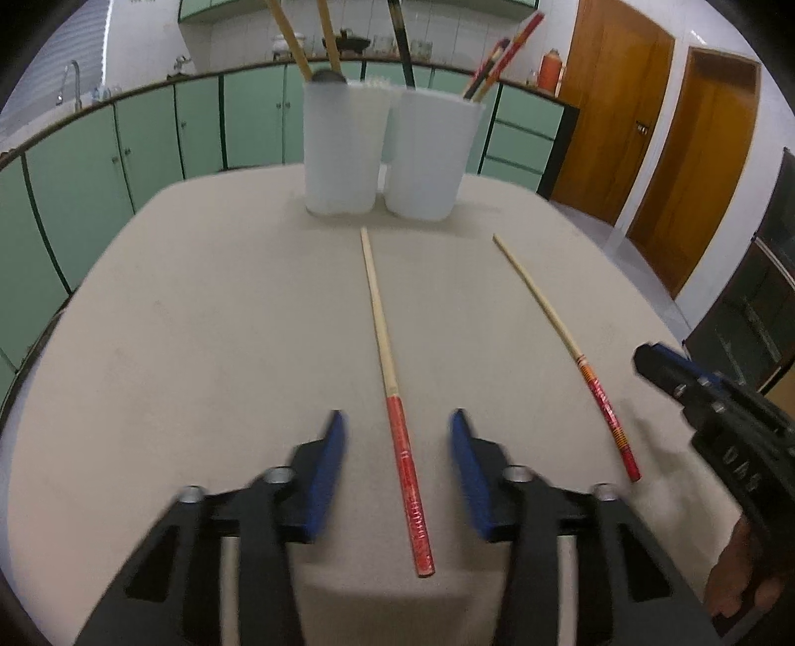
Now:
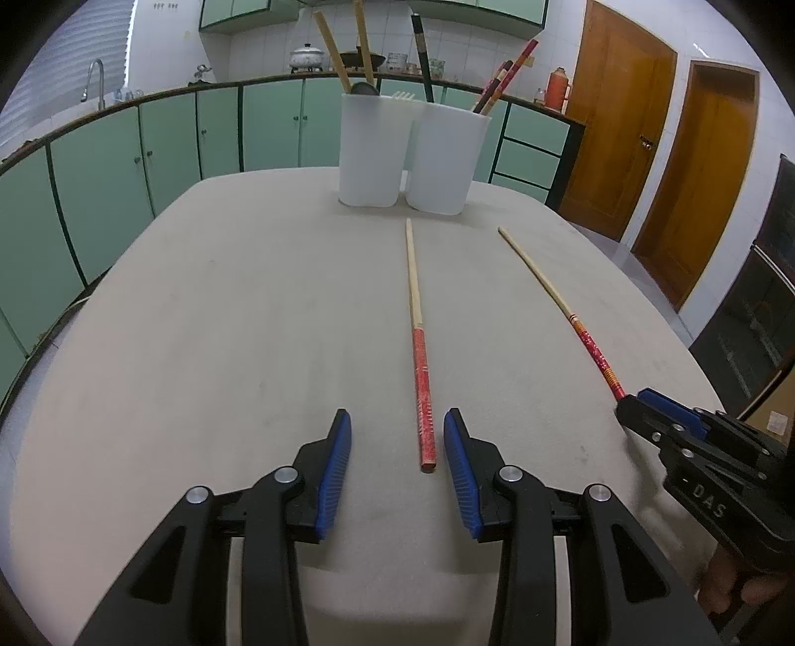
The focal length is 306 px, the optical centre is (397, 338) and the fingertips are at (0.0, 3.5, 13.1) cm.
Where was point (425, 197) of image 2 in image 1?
[406, 200]
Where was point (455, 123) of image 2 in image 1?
[440, 112]
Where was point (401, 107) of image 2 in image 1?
[373, 95]
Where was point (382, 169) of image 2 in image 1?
[355, 168]
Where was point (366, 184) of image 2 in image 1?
[337, 186]
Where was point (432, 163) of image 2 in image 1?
[414, 159]
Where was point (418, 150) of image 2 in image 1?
[397, 144]
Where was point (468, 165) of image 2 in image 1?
[458, 160]
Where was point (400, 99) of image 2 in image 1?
[373, 86]
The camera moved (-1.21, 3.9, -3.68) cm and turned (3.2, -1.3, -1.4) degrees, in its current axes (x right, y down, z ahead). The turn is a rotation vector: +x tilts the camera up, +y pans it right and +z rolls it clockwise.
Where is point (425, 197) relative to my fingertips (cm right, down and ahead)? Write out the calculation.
Same point in image 1: (406, 200)
Lens distortion: too large to triangulate
Depth ≈ 30.2 cm
Right of the camera ≈ 3.0 cm
Down from the camera ≈ -15.1 cm
From the fingertips = (right, down, depth) - fingertips = (3.0, -15.1, 30.2) - (0.0, 3.5, 13.1) = (3.0, -18.6, 17.1) cm
If I closed now, would that point be between the fingertips? no
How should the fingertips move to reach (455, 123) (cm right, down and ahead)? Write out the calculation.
Same point in image 1: (440, 112)
Lens distortion: too large to triangulate
Depth ≈ 23.5 cm
Right of the camera ≈ 5.5 cm
Down from the camera ≈ -20.4 cm
From the fingertips = (right, down, depth) - fingertips = (5.5, -20.4, 23.5) - (0.0, 3.5, 13.1) = (5.5, -23.9, 10.4) cm
If I closed now, would that point be between the fingertips? no
